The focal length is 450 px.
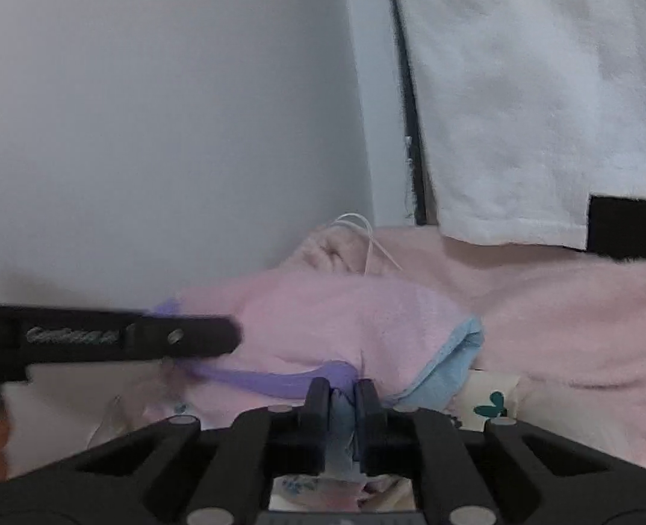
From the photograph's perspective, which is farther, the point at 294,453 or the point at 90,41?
the point at 90,41

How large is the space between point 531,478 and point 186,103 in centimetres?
35.3

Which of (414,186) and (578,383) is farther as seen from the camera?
(414,186)

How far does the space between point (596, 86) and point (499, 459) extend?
25.7cm

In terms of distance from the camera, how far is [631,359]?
0.246 m

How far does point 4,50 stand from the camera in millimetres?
212

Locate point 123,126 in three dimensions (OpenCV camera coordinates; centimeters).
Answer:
(-14.7, -10.0, 29.7)

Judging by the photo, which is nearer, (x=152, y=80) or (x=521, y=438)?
(x=521, y=438)

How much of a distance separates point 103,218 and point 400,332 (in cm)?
23.5

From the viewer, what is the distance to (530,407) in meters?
0.212

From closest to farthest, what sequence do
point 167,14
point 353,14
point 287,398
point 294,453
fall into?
1. point 294,453
2. point 287,398
3. point 167,14
4. point 353,14

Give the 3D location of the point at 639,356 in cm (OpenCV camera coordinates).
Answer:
(21.7, 6.2, 24.7)

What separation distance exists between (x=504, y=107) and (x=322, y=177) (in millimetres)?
251

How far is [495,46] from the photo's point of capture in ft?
0.823

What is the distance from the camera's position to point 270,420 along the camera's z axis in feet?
0.292

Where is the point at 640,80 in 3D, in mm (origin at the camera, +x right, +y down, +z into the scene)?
(205, -122, 222)

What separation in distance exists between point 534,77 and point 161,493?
0.289m

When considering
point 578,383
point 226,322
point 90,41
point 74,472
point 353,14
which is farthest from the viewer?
point 353,14

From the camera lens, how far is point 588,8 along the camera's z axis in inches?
8.40

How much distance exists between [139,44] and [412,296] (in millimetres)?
275

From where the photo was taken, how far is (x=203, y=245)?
372 millimetres

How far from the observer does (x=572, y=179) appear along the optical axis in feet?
0.856

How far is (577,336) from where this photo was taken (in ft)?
0.860
